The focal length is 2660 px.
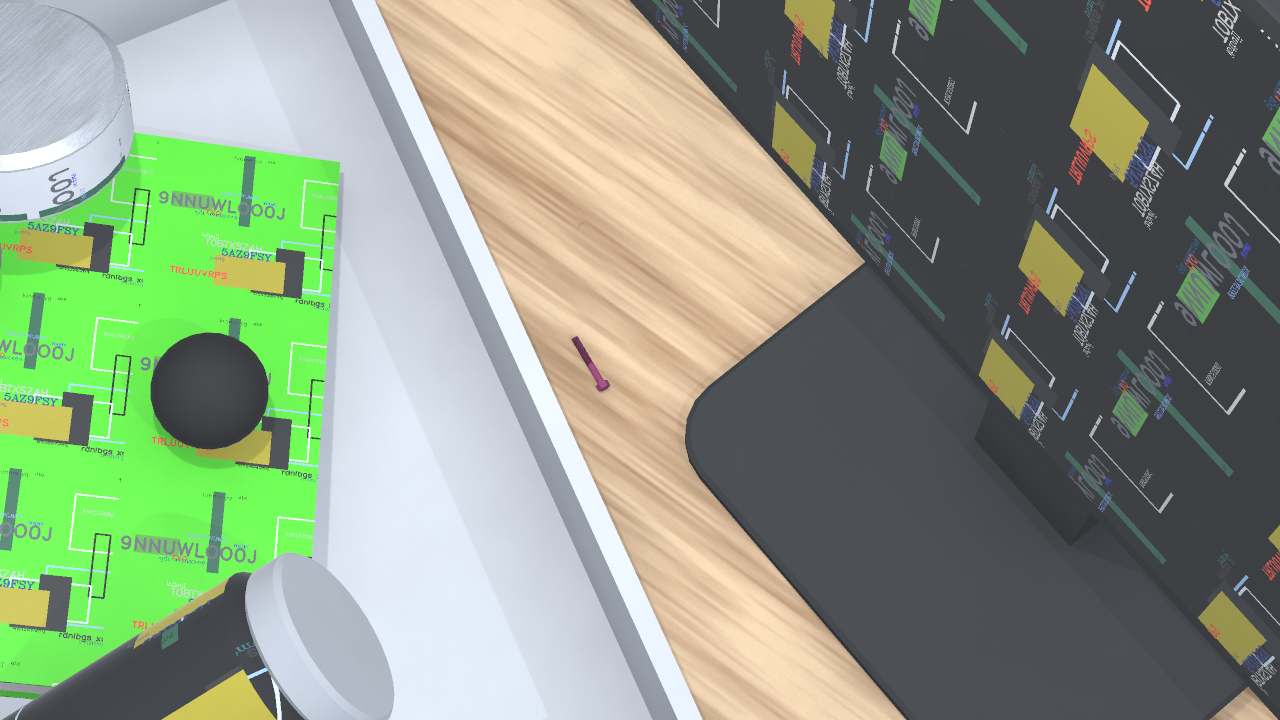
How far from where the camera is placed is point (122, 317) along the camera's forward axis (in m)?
1.002

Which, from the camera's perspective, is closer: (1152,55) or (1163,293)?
(1152,55)

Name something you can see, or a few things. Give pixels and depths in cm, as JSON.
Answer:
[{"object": "ball", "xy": [209, 390], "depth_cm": 95.2}]

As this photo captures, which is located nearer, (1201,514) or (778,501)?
(1201,514)

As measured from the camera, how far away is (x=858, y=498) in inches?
40.22

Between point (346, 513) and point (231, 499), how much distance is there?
0.207ft

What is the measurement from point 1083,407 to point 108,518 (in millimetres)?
354

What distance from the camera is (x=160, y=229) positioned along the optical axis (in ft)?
3.360

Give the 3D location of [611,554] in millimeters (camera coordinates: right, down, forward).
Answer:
(-10, 66, 903)

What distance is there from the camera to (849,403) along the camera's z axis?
3.390 feet

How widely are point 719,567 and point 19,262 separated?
290 mm

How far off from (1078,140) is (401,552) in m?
0.393

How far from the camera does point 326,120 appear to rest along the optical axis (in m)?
1.080

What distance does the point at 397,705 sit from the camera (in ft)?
3.301

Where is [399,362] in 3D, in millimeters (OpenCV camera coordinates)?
(-95, 1, 1048)

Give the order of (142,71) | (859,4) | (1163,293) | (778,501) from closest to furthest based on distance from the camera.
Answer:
(1163,293)
(859,4)
(778,501)
(142,71)

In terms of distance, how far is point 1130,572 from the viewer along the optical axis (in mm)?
1011

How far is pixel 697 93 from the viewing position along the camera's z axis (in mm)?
1085
